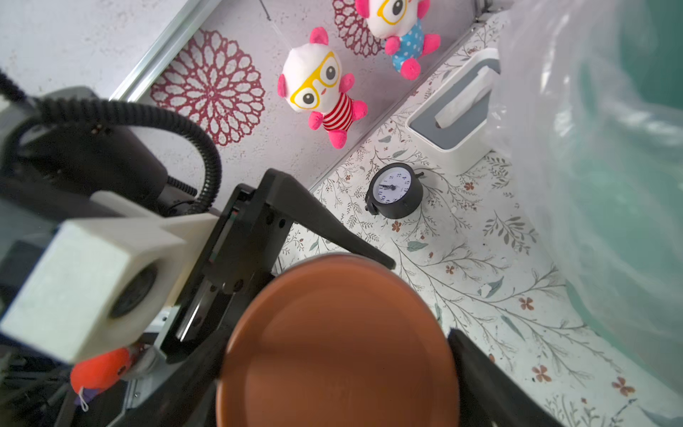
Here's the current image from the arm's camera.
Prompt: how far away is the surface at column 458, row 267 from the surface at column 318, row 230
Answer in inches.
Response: about 10.4 inches

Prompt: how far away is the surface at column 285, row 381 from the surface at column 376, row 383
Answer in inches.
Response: about 1.2 inches

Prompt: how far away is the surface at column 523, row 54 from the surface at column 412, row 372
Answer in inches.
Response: about 4.9 inches

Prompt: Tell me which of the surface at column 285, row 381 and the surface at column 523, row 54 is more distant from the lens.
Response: the surface at column 523, row 54

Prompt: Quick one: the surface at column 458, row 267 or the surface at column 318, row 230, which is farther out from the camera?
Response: the surface at column 458, row 267

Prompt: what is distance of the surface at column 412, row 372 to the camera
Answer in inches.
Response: about 3.1 inches

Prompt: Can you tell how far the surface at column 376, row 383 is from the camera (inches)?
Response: about 3.1 inches

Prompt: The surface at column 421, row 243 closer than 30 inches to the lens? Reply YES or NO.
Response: YES

